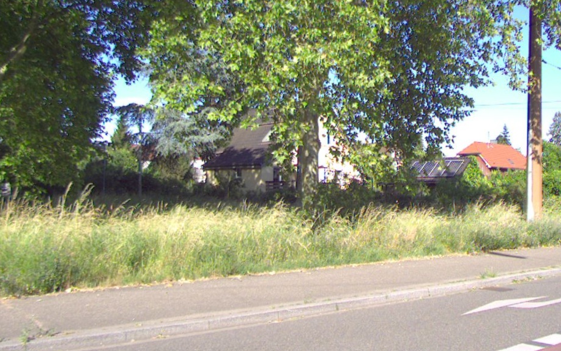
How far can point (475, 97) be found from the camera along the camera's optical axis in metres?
16.9

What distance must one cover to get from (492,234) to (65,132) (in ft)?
45.7

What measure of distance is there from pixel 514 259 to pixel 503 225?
225 cm

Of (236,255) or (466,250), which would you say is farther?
(466,250)

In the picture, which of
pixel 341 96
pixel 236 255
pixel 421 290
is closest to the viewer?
pixel 421 290

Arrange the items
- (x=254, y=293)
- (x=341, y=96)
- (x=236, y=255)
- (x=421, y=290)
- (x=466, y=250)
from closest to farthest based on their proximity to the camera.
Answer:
(x=254, y=293), (x=421, y=290), (x=236, y=255), (x=341, y=96), (x=466, y=250)

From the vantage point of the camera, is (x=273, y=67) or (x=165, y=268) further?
(x=273, y=67)

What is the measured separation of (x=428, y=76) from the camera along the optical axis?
17.5 metres

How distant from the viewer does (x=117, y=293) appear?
8.37m

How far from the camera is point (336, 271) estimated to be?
1076 centimetres

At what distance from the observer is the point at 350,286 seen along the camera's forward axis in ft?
30.4

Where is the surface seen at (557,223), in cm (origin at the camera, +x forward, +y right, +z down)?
(1667, 777, 128)

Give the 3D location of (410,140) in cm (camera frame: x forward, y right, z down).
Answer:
(1947, 422, -108)

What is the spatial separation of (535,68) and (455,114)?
421 cm

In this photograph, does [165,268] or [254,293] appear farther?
[165,268]

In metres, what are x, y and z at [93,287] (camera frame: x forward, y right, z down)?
(8.69, -2.64, 1.53)

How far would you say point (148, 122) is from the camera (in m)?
51.8

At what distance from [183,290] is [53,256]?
1.79 meters

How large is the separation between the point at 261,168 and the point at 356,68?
3049 cm

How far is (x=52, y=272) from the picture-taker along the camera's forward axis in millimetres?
8352

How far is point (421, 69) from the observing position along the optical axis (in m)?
17.9

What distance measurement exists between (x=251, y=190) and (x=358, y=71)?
96.0ft

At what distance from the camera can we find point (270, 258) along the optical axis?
36.1 ft
